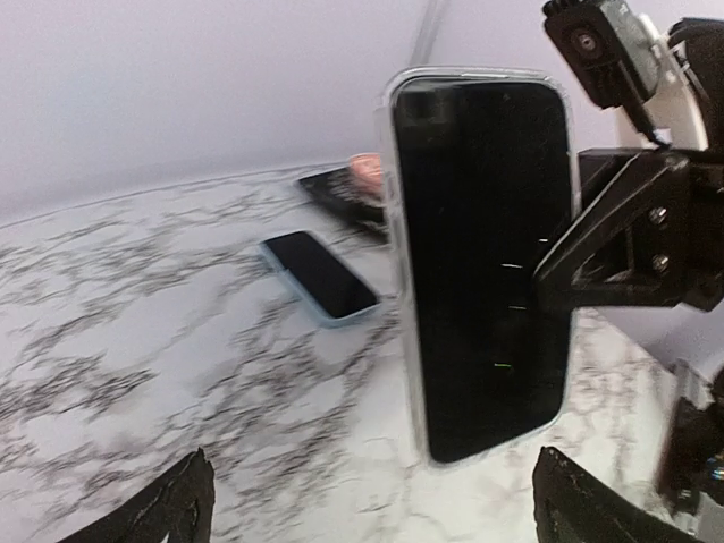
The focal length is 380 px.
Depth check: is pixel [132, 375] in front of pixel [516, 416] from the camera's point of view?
no
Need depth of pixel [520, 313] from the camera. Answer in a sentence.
The photo places pixel [520, 313] at a depth of 13.4 centimetres.
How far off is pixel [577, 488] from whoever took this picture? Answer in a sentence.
The camera's distance to pixel [577, 488] comes out to 6.7 centimetres.
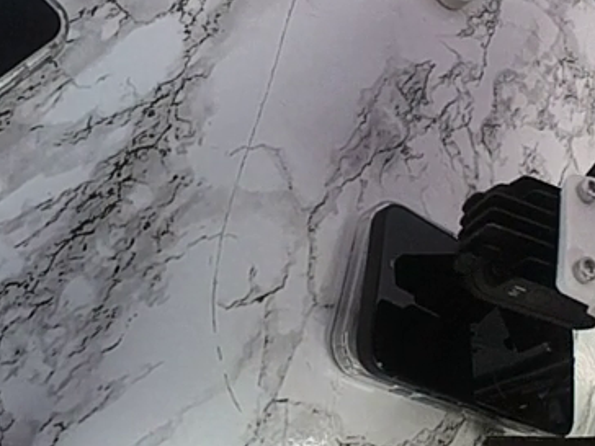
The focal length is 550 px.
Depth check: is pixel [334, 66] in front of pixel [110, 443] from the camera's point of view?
no
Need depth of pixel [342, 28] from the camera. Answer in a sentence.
The photo places pixel [342, 28] at a depth of 26.7 centimetres.
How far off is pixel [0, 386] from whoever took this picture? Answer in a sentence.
The camera's distance to pixel [0, 386] comes out to 15.0 centimetres.
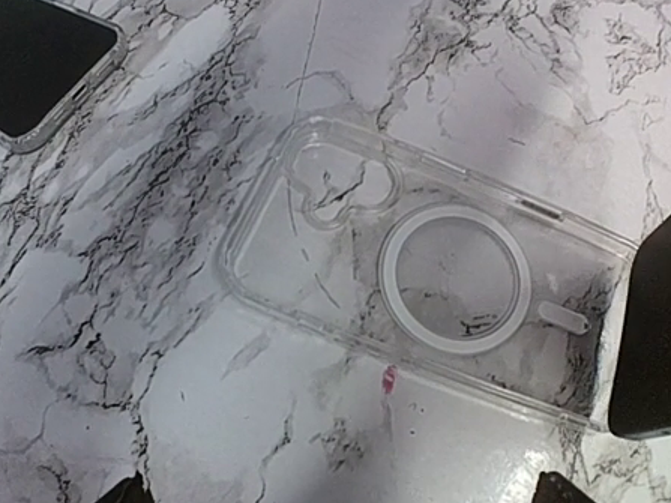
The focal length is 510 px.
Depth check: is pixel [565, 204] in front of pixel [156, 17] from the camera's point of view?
yes
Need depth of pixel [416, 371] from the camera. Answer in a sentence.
The photo places pixel [416, 371] at a depth of 16.1 centimetres.
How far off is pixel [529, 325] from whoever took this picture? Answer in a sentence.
The camera's distance to pixel [529, 325] comes out to 17.0 centimetres.
